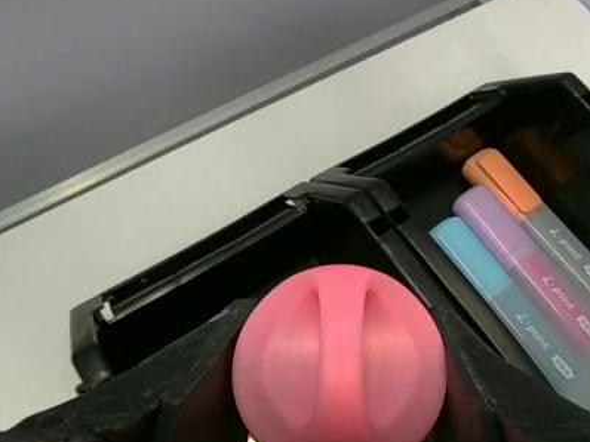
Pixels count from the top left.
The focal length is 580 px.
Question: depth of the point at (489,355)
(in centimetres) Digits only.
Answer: 10.4

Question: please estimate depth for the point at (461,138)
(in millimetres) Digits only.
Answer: 301

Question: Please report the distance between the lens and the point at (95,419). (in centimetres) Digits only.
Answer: 7.9

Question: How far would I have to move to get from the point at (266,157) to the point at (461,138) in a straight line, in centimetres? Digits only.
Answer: 10.8

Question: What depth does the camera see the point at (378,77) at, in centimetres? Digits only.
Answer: 36.2

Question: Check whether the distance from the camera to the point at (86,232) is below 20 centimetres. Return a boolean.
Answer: false

